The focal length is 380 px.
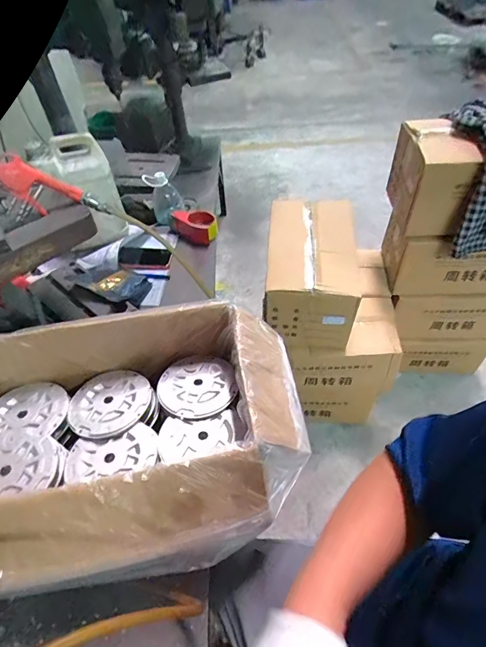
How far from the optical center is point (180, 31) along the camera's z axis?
1574 mm

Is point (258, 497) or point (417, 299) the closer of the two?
point (258, 497)

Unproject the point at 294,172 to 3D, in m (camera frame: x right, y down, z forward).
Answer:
(0.348, -1.007, 2.608)

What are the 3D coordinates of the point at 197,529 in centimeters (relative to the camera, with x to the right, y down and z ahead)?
(-5.8, 26.2, 46.5)

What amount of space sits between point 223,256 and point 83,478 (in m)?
1.601

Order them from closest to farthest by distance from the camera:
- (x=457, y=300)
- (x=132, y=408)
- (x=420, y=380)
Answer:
(x=132, y=408) < (x=457, y=300) < (x=420, y=380)

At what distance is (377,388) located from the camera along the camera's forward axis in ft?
4.709

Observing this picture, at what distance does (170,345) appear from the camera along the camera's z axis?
0.677 m

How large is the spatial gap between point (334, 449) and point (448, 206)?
878 millimetres

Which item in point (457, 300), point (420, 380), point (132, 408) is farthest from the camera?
point (420, 380)

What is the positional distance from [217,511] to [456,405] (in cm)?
135.5

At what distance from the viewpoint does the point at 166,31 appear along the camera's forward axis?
1.611m

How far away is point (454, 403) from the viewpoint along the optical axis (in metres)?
1.473

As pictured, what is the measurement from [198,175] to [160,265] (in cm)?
98.5

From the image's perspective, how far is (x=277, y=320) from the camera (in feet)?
3.496

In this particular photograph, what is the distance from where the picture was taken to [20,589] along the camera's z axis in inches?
17.72

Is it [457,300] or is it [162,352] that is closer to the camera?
[162,352]

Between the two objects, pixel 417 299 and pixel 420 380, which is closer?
pixel 417 299

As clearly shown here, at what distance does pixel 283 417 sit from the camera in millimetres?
542

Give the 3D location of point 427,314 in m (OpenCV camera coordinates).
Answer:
(0.633, -0.031, 1.268)

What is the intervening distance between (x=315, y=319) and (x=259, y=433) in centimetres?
60.8

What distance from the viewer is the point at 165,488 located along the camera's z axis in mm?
449

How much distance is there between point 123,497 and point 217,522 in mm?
121
